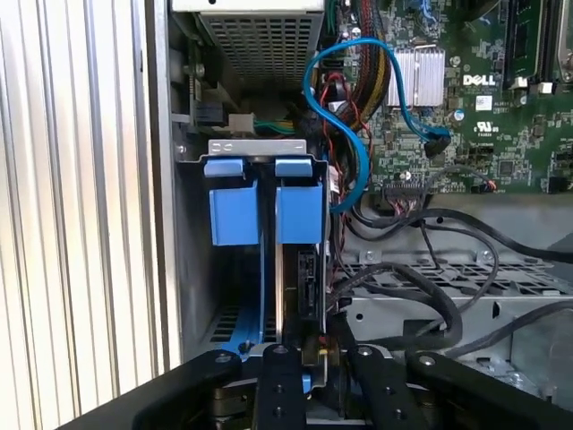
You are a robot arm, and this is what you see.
farther target (pixel (x=535, y=91), pixel (x=232, y=408)): Pixel (x=535, y=91)
pixel (x=53, y=305) distance from lens: 32.2 centimetres
pixel (x=53, y=305) → pixel (x=343, y=151) length: 29.4 centimetres
